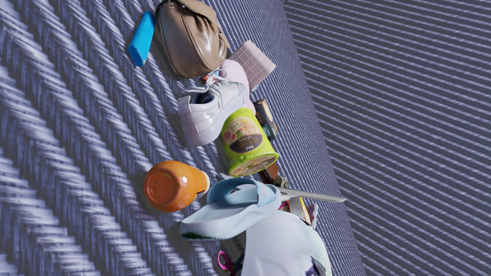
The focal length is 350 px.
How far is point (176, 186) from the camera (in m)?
0.468
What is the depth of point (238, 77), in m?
0.869
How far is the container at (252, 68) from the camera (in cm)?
100.4
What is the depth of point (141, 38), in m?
0.569
